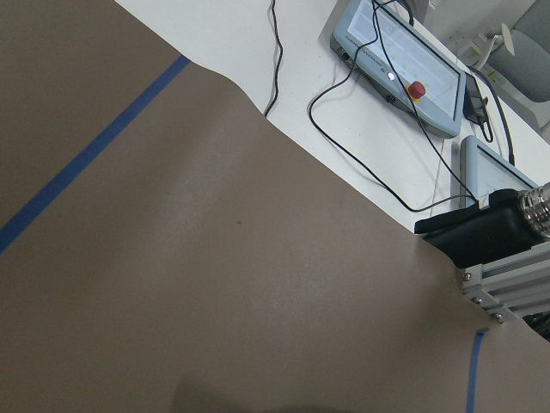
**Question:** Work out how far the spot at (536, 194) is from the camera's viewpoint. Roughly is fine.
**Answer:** Around 39 centimetres

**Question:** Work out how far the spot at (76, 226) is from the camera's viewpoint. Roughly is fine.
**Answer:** Around 26 centimetres

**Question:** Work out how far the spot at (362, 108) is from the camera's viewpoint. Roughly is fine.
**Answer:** Around 66 centimetres

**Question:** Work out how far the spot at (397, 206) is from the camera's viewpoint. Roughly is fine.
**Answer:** Around 60 centimetres

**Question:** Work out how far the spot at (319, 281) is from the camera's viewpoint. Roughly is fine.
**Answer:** Around 34 centimetres

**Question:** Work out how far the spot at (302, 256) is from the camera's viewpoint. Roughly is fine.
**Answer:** Around 34 centimetres

